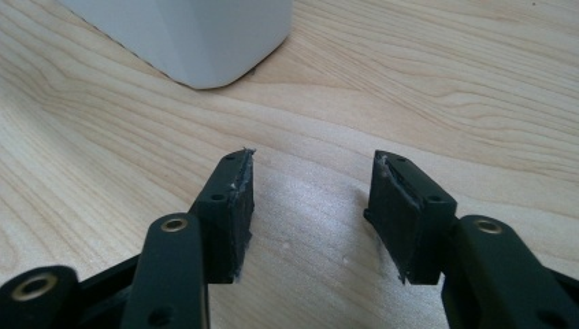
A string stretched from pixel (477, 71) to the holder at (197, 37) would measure 13.1 cm.
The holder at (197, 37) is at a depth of 10.9 cm.
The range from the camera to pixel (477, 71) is 14.6 cm.
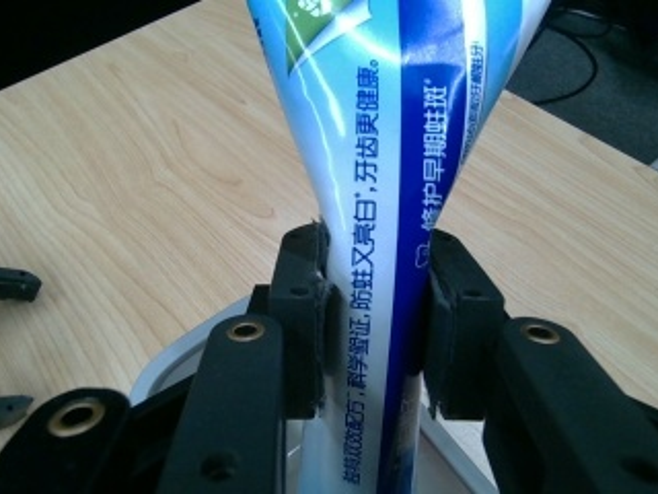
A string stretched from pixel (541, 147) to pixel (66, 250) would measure 35.9 cm.
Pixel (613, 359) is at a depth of 25.5 cm.
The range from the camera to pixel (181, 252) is 30.2 cm.
